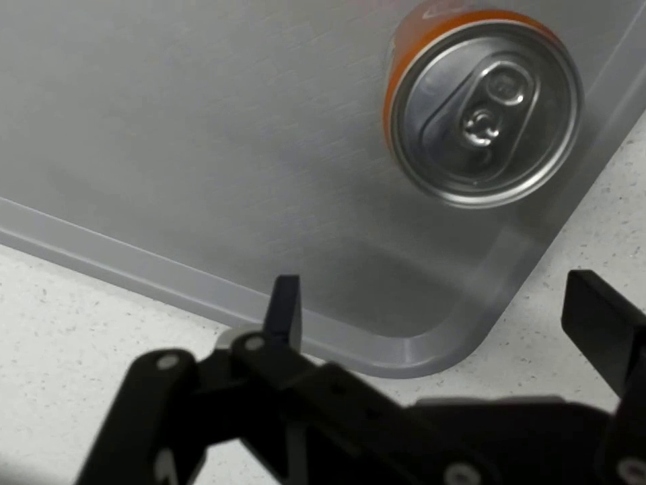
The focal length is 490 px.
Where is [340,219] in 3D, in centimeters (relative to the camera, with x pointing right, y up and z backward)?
(1.0, 1.3, -27.6)

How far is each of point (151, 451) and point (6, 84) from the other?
0.255m

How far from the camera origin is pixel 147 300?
0.325m

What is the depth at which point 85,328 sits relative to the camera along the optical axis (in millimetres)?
344

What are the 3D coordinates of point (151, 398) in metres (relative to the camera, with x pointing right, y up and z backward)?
(-0.033, -0.030, -0.096)

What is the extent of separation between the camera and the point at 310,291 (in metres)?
0.303

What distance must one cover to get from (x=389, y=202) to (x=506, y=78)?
0.138 m

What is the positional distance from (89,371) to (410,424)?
34.5 cm

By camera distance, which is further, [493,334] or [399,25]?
[493,334]

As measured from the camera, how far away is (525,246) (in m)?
0.251

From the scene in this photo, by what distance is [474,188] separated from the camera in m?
0.148

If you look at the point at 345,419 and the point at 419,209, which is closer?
the point at 345,419

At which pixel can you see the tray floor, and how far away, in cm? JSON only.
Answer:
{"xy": [140, 134], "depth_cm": 26.6}

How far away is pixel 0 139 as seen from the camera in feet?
0.915

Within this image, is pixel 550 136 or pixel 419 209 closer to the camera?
pixel 550 136

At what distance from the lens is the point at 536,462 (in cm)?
7.8

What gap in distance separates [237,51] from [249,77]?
0.013 m

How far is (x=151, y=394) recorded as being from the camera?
0.097 meters
